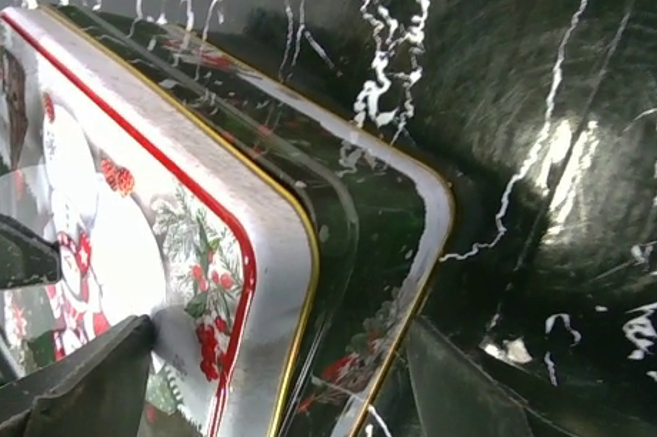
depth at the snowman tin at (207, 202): 4.6 inches
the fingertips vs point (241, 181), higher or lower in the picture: lower
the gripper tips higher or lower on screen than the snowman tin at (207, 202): lower
